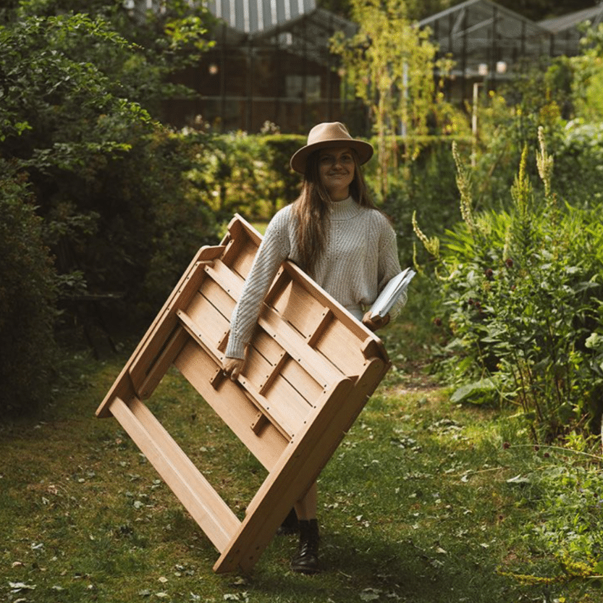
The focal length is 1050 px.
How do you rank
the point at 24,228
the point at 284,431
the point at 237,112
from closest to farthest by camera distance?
the point at 284,431 → the point at 24,228 → the point at 237,112

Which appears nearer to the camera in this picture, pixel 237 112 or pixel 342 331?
pixel 342 331

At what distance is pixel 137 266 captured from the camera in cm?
877

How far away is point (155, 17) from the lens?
12.3 m

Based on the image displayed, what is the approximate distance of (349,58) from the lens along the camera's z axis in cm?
1448

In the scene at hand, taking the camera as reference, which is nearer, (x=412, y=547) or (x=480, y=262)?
(x=412, y=547)

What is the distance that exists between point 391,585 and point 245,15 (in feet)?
70.5

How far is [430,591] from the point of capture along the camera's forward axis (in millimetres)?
4177

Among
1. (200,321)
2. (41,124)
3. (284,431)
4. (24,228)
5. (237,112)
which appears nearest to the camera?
(284,431)

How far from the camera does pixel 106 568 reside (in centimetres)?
431

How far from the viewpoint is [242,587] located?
13.5 feet

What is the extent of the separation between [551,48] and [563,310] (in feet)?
67.6

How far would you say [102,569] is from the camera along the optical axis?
4297 mm

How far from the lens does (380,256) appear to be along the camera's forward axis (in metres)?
4.53

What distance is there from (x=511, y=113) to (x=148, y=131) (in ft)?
15.5

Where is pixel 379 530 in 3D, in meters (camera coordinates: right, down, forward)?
(0.36, 1.06, 4.88)

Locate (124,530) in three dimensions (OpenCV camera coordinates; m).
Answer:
(-0.80, 1.04, 4.71)

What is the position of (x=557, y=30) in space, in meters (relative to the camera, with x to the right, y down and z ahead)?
(6.37, -6.75, 26.10)

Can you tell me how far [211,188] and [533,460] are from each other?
7.47m

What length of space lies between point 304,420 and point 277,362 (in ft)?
1.17

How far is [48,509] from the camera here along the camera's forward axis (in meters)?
4.96

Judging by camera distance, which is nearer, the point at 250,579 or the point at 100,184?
the point at 250,579

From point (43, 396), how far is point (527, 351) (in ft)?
9.68
